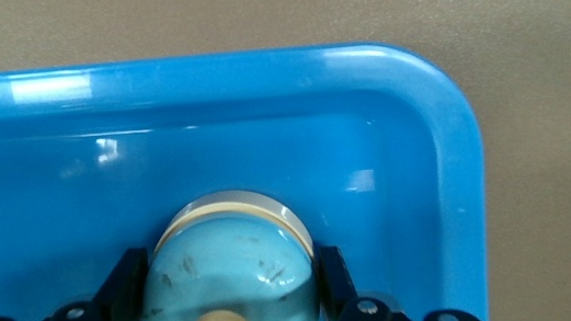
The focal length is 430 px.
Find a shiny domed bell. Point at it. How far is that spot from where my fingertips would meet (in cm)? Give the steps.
Where the fingertips would meet: at (232, 264), depth ≈ 16.4 cm
Shiny domed bell: at (231, 266), depth ≈ 12.6 cm
Ahead = object depth − fingertip depth = 12.6 − 16.4 = -3.8 cm
Right of the fingertips ≈ 0.2 cm
Down from the fingertips ≈ -1.3 cm
Distance = √(ahead² + right² + down²) = √((-3.8)² + 0.2² + (-1.3)²) = 4.0 cm
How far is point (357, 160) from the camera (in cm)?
15.6
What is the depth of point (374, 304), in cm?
11.2
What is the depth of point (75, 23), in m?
0.159
